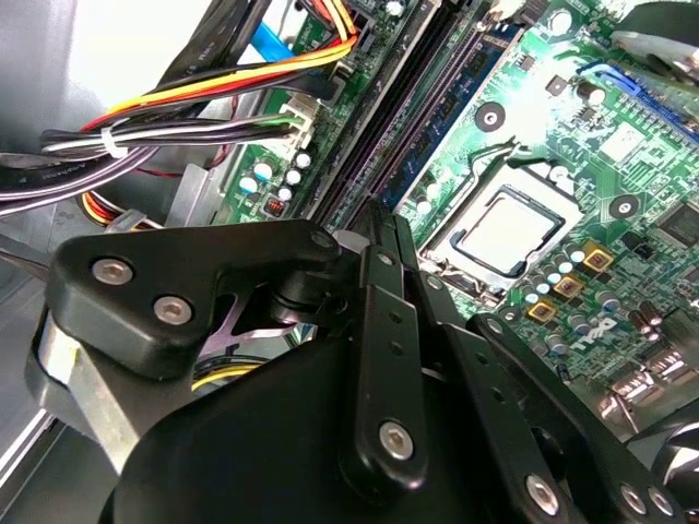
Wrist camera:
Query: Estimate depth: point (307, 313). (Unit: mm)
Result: 115 millimetres
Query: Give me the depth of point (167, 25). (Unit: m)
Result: 0.178 metres
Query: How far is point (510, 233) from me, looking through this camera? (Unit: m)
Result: 0.195 metres
